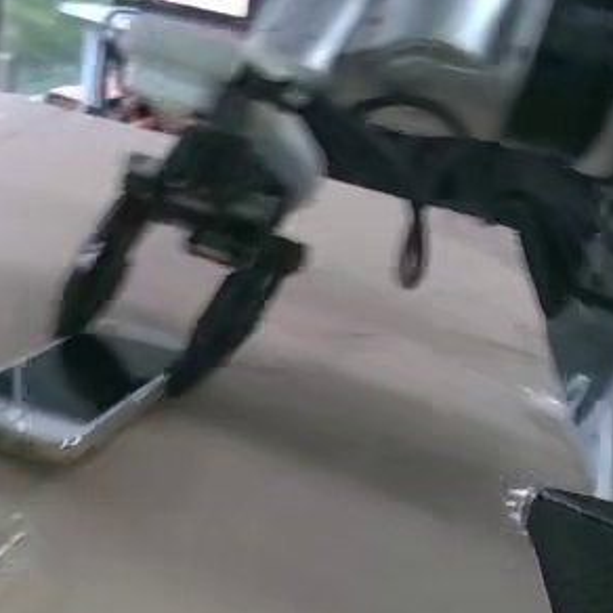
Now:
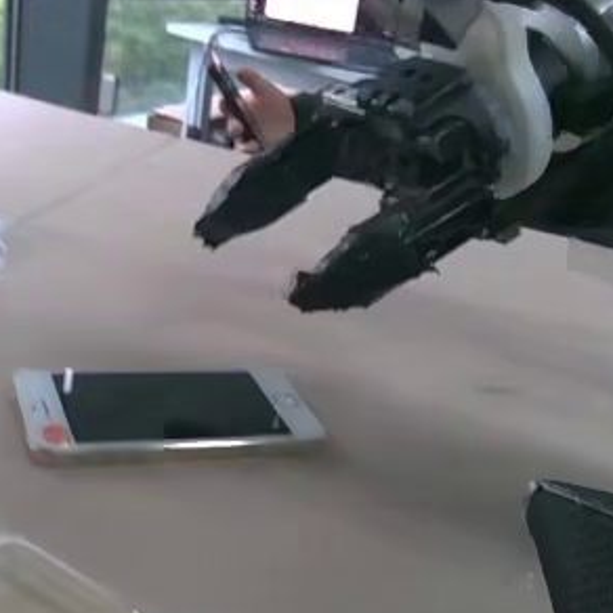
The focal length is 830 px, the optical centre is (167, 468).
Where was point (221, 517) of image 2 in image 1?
[108, 445]
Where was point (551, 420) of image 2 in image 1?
[417, 363]
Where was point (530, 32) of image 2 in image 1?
moved
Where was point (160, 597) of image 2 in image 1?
[50, 514]
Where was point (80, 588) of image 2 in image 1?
out of view
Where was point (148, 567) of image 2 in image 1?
[38, 489]
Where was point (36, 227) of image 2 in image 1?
out of view
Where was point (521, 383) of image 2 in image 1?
[391, 331]
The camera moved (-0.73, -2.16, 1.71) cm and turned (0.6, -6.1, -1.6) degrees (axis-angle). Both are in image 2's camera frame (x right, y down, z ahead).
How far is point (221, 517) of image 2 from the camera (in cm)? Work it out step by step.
Same point in image 1: (108, 445)
Lens distortion: small
With the camera's turn undone = (108, 445) rotated by (-0.6, 6.1, 1.6) degrees = (197, 453)
Parallax in y = 453 − 517 = -64 px
Pixels from centre = 453 − 468 = -15 px
Depth = (focal length × move down − pixels from centre × move ahead) ÷ parallax = (830 × (-2.16) − (-15) × 1.71) ÷ (-64) = (-1792.8 − (-25.65)) ÷ (-64) = -1767.15 ÷ (-64) = 27.6 cm
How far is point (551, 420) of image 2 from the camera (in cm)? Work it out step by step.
Same point in image 1: (417, 363)
Lens distortion: small
With the camera's turn undone = (417, 363) rotated by (-0.6, 6.1, 1.6) degrees = (519, 376)
Parallax in y = 376 − 420 = -44 px
Pixels from centre = 376 − 468 = -92 px
Depth = (focal length × move down − pixels from centre × move ahead) ÷ parallax = (830 × (-2.16) − (-92) × 1.71) ÷ (-44) = (-1792.8 − (-157.32)) ÷ (-44) = -1635.48 ÷ (-44) = 37.2 cm
